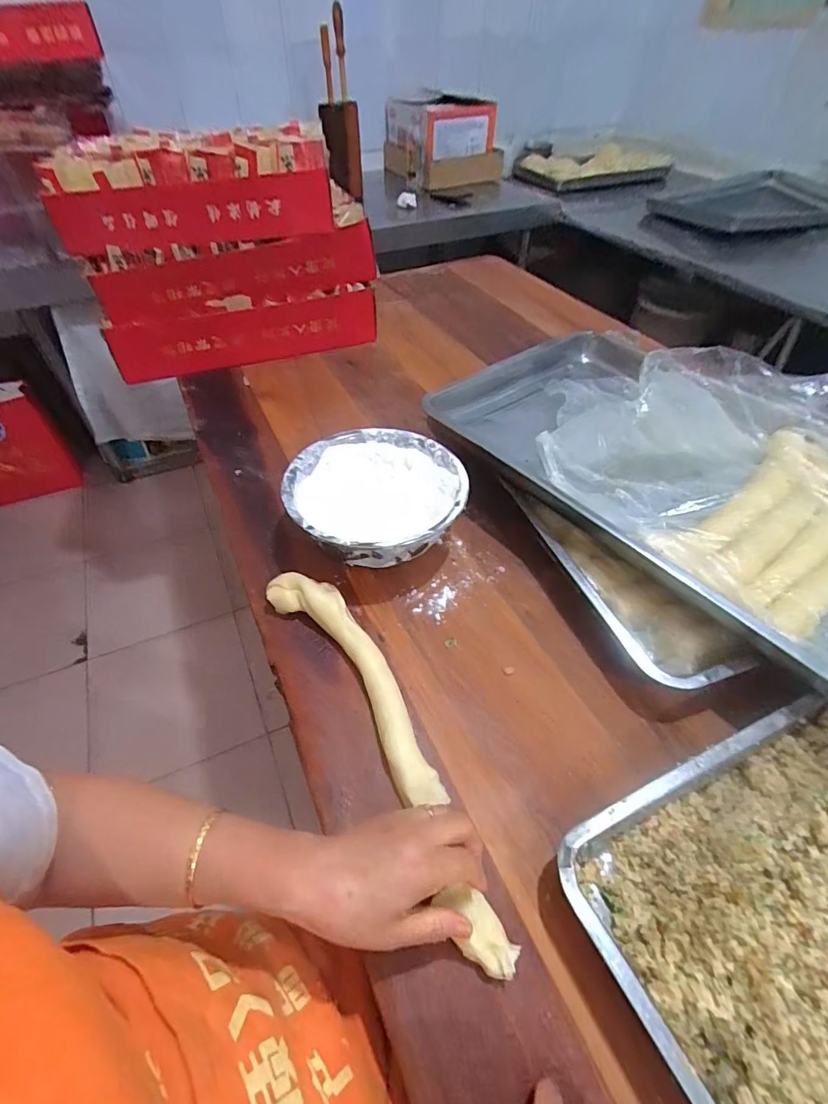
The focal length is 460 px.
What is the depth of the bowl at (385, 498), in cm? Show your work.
Edge pixels: (281, 498), (468, 498)
Real span ≈ 24.7 cm
Apparent span = 468 - 281 = 187 px
Depth = focal length * real span / apparent span = 460 * 24.7 / 187 = 60.8 cm
